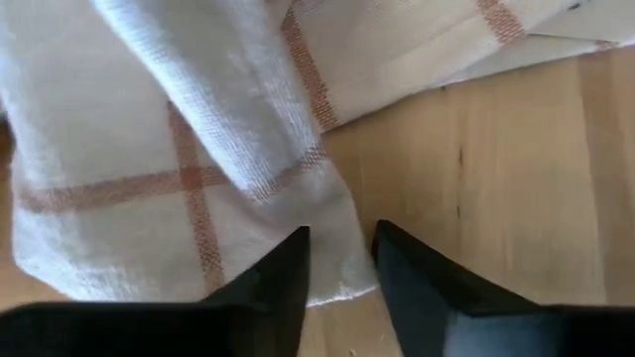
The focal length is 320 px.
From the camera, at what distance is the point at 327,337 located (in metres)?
0.104

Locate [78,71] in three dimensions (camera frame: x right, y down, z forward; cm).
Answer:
(-7.7, -3.5, 10.1)

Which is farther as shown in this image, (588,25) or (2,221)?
(2,221)

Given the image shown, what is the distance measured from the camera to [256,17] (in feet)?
0.296

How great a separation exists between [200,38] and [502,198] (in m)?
0.097

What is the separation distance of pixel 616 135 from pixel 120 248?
0.150 metres

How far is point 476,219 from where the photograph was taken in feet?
0.313

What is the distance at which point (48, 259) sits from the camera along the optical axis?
99mm

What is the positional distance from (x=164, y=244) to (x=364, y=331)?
69mm

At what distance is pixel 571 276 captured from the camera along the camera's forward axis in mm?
91

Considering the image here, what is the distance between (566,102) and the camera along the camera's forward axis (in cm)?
9.1

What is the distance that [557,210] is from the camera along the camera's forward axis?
3.60 inches

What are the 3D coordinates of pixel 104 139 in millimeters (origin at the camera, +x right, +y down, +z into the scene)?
(-68, -13, 101)

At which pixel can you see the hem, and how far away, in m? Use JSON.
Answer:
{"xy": [341, 283], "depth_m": 0.096}

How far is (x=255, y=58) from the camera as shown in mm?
91

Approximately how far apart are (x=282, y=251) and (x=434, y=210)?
48 millimetres

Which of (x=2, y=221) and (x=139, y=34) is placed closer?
(x=139, y=34)
